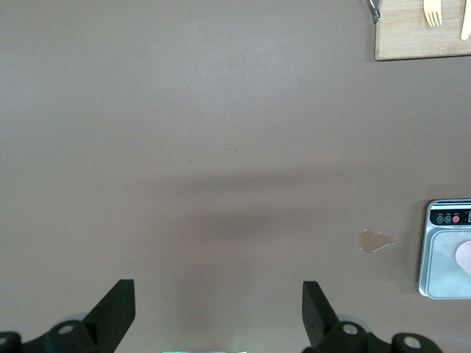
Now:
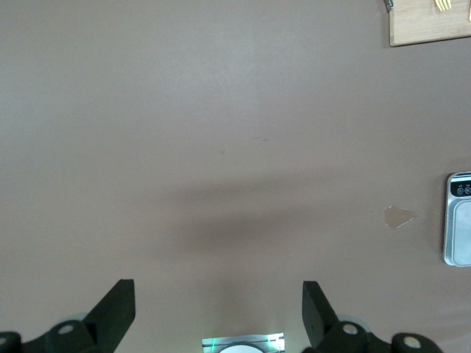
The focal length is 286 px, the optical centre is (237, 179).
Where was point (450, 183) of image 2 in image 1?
[429, 210]
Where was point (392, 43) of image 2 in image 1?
[377, 57]
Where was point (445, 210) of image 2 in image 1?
[423, 238]
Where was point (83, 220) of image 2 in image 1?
[41, 221]
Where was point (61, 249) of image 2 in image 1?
[17, 249]
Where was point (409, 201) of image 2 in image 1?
[386, 225]
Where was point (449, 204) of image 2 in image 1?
[427, 232]
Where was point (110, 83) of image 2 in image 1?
[73, 79]
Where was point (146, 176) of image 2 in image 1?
[109, 179]
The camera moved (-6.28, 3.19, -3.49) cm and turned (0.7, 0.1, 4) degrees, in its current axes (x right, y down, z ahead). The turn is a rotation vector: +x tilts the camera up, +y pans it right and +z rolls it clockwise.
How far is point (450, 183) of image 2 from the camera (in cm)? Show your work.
In image 1: (429, 210)
Lens distortion: small
With the camera's turn undone = (429, 210) rotated by (-0.7, -0.1, -4) degrees = (430, 200)
Disparity in x = 430 - 450 = -20 px
Pixels from centre = 430 - 237 = 193 px
Depth = (focal length * move right - pixels from centre * move ahead) / disparity = (286 * (-6.28) - 193 * (-3.49)) / (-20) = (-1796.08 - (-673.57)) / (-20) = -1122.51 / (-20) = 56.1 cm
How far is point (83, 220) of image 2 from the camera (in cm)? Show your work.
In image 1: (41, 221)
Lens distortion: small
With the camera's turn undone = (41, 221) rotated by (-0.7, -0.1, -4) degrees = (43, 238)
Disparity in x = 43 - 83 = -40 px
Pixels from centre = 43 - 237 = -194 px
Depth = (focal length * move right - pixels from centre * move ahead) / disparity = (286 * (-6.28) - (-194) * (-3.49)) / (-40) = (-1796.08 - 677.06) / (-40) = -2473.14 / (-40) = 61.8 cm
